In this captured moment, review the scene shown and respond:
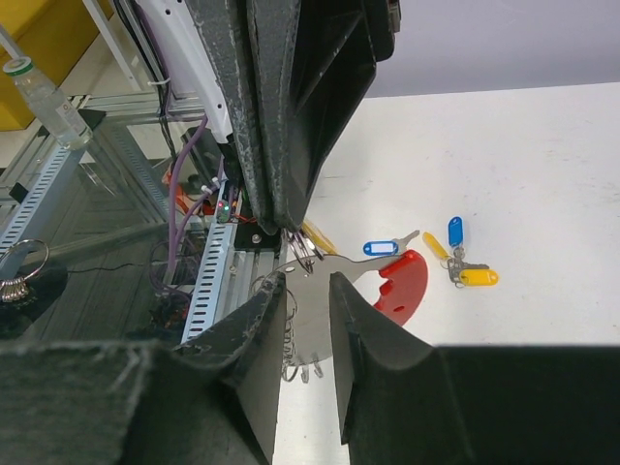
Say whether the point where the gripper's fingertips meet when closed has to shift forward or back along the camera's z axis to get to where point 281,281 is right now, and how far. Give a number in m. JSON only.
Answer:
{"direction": "back", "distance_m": 0.019}

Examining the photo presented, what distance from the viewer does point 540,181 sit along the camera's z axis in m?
0.564

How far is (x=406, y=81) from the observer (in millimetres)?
764

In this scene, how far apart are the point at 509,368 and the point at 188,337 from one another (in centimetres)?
50.6

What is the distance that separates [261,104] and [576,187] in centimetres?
60.0

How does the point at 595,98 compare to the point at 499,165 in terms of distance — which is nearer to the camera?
the point at 499,165

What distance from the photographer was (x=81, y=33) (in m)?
2.425

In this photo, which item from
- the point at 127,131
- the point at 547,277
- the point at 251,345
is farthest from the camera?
the point at 127,131

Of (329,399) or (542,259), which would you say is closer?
(329,399)

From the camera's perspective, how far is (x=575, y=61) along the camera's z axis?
0.704m

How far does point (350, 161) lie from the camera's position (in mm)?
635

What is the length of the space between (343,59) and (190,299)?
18.76 inches

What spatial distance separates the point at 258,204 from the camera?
0.116 m

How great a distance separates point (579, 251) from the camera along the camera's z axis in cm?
49.0

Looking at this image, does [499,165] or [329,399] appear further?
[499,165]

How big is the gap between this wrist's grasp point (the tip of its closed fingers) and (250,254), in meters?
0.412

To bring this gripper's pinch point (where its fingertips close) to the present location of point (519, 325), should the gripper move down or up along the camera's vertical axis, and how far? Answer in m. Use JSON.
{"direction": "down", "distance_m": 0.089}

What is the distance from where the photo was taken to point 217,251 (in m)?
0.562

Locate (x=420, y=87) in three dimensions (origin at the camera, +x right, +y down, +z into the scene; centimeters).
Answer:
(22.6, -30.4, 77.4)

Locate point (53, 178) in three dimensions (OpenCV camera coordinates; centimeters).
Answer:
(-48.3, -10.6, 69.9)

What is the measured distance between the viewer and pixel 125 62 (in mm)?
1912

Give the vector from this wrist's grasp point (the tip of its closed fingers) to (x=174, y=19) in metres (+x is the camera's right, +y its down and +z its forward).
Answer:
(-0.148, -0.253, 0.258)

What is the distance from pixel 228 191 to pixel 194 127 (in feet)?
0.821

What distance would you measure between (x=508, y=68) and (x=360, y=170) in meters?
0.386

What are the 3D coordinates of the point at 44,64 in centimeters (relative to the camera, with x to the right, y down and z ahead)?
(-156.1, -99.6, 217.8)

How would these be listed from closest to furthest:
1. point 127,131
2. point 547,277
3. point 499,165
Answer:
point 547,277
point 499,165
point 127,131

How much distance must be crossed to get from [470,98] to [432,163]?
0.187 metres
